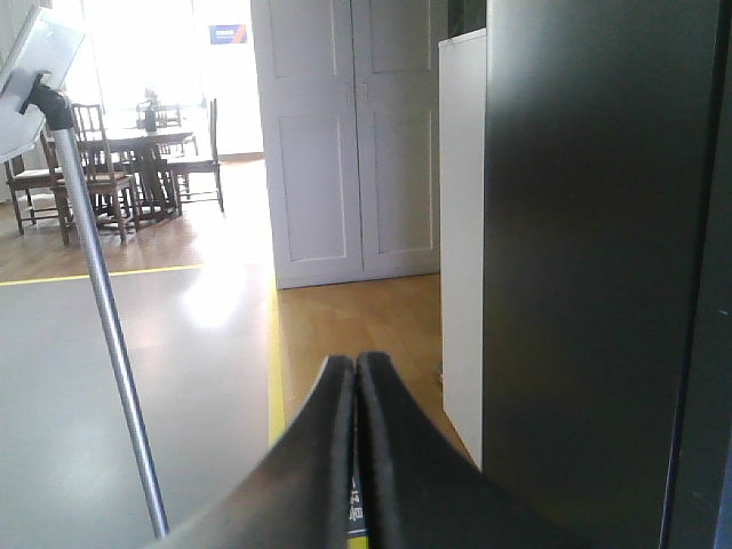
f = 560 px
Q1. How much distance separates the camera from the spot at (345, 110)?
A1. The depth is 2.53 metres.

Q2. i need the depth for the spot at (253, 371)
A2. 2.05 metres or so.

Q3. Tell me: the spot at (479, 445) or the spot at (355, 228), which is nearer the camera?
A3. That's the spot at (479, 445).

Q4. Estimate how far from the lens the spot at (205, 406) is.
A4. About 1.87 metres from the camera.

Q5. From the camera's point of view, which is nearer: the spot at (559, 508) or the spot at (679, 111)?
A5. The spot at (679, 111) sits closer.

